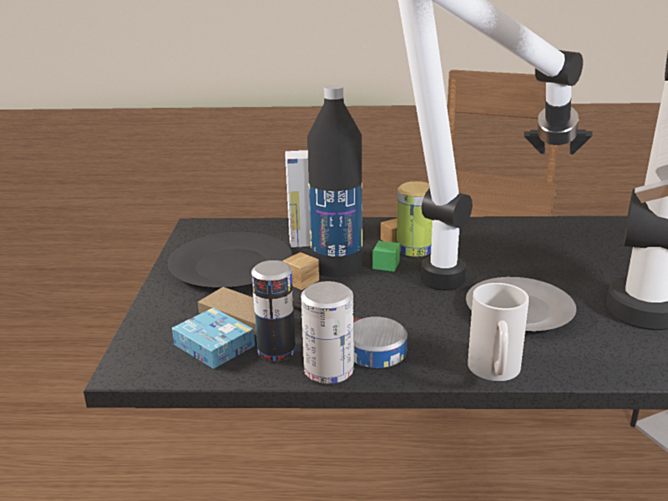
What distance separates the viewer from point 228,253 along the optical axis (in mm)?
1280

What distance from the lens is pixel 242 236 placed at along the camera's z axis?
1319 millimetres

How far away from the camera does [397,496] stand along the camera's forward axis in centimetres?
187.4

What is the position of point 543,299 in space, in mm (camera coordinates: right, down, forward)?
(327, 76, 1111)

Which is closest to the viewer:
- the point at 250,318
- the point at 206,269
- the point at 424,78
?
the point at 424,78

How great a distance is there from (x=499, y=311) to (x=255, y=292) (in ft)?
1.03

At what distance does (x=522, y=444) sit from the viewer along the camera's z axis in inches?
80.49

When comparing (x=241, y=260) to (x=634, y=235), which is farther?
(x=241, y=260)

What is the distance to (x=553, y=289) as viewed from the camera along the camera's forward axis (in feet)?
3.68

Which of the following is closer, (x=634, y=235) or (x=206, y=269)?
(x=634, y=235)

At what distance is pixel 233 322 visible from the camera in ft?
3.34

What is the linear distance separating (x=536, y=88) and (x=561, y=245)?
4.573ft

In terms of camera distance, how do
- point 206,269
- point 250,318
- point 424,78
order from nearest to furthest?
point 424,78
point 250,318
point 206,269

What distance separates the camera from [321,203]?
114.7 cm

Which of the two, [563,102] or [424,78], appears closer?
[424,78]

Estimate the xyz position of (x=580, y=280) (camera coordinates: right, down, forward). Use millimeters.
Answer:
(408, 49, 1176)

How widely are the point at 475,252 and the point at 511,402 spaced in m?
0.41

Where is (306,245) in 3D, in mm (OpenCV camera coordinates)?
(-51, -8, 1308)

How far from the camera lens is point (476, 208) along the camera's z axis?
8.000 ft

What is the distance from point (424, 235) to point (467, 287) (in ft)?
0.43

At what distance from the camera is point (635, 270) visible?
1040 mm

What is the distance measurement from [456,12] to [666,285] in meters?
0.49

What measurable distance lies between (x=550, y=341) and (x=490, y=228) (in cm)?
39.3
